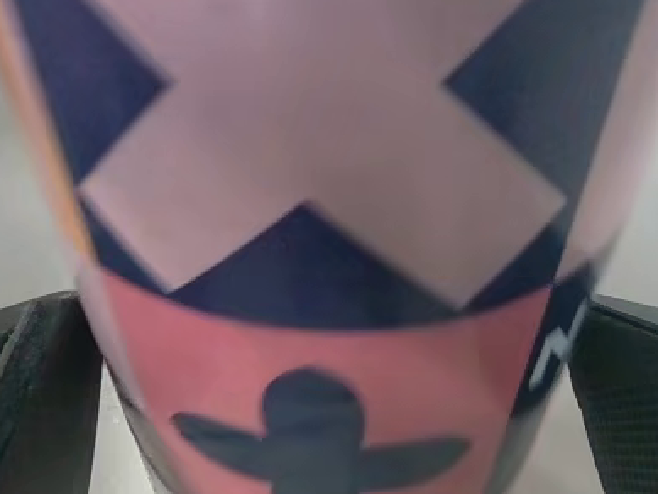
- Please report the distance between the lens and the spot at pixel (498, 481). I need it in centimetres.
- 7.6 centimetres.
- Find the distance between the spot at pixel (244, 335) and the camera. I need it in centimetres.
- 5.6 centimetres.
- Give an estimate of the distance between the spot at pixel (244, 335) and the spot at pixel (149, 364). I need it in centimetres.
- 1.2 centimetres.
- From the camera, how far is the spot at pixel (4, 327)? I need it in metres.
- 0.069 metres.
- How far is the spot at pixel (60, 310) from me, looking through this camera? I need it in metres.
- 0.073 metres.
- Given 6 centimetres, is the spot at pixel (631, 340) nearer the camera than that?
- No.
